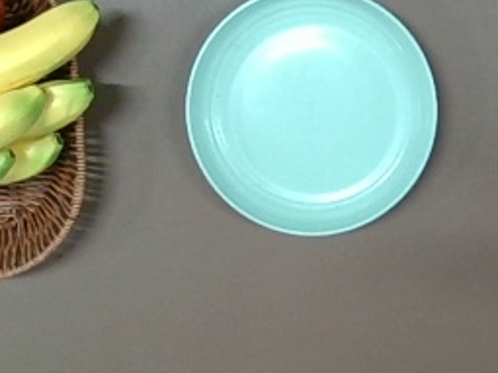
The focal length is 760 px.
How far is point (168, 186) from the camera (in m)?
0.642
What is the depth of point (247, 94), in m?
0.620
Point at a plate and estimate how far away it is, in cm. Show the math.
Location: (311, 110)
Edge pixels: (186, 110), (438, 110)
Apparent size = 438 - 186 = 252 px
Real size ~ 20.0 cm
Distance from the camera = focal length * real size / apparent size = 760 * 20.0 / 252 = 60.3 cm
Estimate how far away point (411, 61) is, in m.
0.596
